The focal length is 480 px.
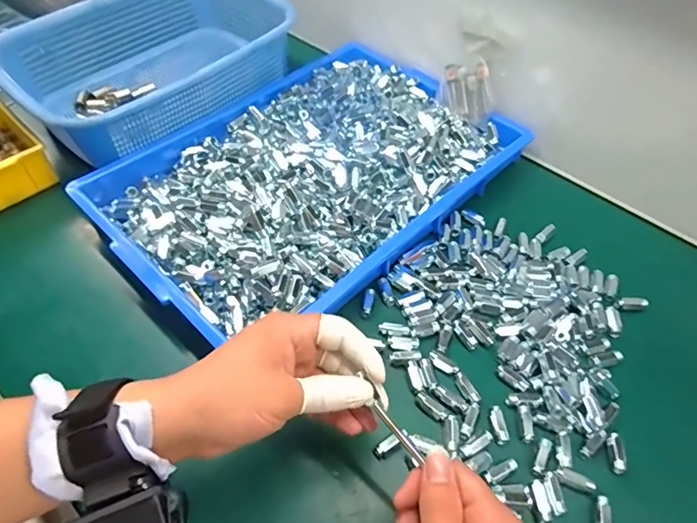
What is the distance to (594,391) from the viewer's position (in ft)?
1.316

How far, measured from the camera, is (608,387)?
1.314 feet

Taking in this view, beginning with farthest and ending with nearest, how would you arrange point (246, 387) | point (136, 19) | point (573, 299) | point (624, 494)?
point (136, 19) > point (573, 299) > point (624, 494) > point (246, 387)

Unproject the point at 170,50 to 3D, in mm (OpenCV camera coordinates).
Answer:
(-264, -312, 713)

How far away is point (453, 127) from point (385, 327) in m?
0.264

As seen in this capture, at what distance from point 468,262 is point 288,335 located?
0.776ft

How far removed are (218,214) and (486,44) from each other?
0.349 m

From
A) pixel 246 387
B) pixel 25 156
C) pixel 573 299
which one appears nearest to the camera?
pixel 246 387

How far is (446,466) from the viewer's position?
288 mm

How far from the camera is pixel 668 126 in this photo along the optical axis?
1.604ft

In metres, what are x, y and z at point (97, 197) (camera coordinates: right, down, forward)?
(-0.267, -0.068, 0.513)

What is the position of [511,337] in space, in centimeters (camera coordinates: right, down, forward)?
(14.4, 6.7, 42.8)

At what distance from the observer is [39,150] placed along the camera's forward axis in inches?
19.89

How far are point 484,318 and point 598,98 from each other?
0.916 feet

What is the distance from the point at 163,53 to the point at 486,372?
634mm

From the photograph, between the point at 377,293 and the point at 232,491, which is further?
the point at 377,293

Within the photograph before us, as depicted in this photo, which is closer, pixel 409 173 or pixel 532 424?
pixel 532 424

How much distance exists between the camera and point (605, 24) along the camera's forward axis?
0.480 meters

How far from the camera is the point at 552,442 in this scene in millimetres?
373

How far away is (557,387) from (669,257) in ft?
0.729

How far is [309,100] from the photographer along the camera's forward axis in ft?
1.924

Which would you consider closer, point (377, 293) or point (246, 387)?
point (246, 387)

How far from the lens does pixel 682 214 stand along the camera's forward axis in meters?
0.493
